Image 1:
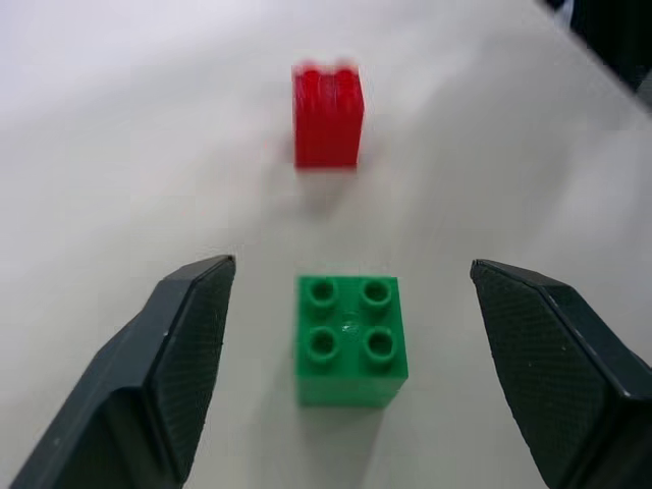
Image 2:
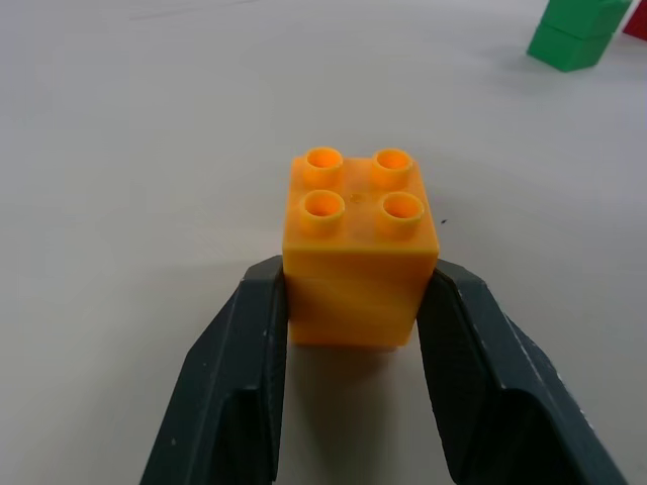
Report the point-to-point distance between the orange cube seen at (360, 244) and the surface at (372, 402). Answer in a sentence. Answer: A straight line from the orange cube seen at (360, 244) to the surface at (372, 402) would be 39 millimeters long.
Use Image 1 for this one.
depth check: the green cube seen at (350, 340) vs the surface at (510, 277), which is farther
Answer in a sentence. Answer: As for the green cube seen at (350, 340) and the surface at (510, 277), the farther away is the green cube seen at (350, 340).
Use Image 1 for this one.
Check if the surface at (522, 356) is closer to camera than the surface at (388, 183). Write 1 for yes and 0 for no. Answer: 1
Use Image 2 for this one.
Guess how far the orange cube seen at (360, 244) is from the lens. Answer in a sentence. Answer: Relative to the camera, the orange cube seen at (360, 244) sits at a depth of 80 millimeters.
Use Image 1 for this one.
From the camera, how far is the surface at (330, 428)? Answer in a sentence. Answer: The surface at (330, 428) appears at a camera distance of 135 millimeters.
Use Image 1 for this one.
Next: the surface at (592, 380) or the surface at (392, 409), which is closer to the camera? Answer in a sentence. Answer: In the depth comparison of the surface at (592, 380) and the surface at (392, 409), the closer one is the surface at (592, 380).
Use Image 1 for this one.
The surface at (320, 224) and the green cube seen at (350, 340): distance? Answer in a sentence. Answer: The surface at (320, 224) and the green cube seen at (350, 340) are 80 millimeters apart.
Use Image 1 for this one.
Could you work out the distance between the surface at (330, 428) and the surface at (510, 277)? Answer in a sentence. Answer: The distance of the surface at (330, 428) from the surface at (510, 277) is about 83 millimeters.
